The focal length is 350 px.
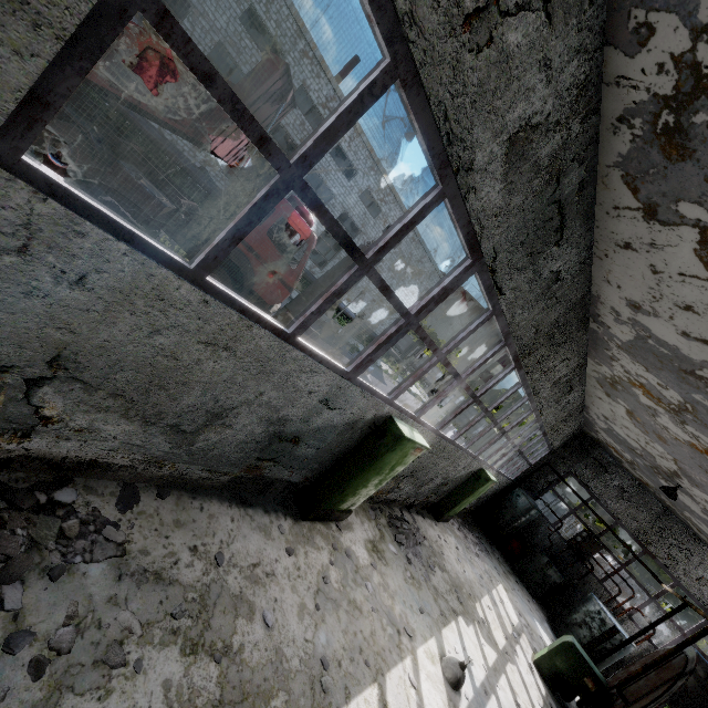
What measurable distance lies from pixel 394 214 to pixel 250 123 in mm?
32679

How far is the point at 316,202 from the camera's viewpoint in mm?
3121

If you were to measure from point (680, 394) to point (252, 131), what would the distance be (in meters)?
8.96

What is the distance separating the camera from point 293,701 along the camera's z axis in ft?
13.1

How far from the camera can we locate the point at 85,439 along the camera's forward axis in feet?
11.7

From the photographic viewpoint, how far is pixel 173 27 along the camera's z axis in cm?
201

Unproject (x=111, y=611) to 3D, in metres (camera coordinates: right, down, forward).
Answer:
(-2.23, 2.36, 3.25)

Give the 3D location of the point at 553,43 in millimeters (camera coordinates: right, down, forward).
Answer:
(1772, -2753, 3141)

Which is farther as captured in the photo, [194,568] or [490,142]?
[194,568]

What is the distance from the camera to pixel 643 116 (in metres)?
3.60

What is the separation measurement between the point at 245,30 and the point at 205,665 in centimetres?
2707

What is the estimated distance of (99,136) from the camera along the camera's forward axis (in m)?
8.57

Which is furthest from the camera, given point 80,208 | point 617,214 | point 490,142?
point 617,214

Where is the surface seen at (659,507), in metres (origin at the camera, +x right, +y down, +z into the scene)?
(13.27, 6.65, 15.36)

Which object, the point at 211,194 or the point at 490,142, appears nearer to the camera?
the point at 490,142

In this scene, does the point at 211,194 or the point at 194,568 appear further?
the point at 211,194

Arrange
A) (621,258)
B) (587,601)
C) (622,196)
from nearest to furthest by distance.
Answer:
(622,196) → (621,258) → (587,601)

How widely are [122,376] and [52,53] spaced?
237 cm

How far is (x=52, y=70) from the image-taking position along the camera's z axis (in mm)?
1908

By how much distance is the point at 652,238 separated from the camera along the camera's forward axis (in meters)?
4.70

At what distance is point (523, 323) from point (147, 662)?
689 centimetres

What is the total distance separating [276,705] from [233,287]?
8594 millimetres

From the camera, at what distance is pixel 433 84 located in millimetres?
2877
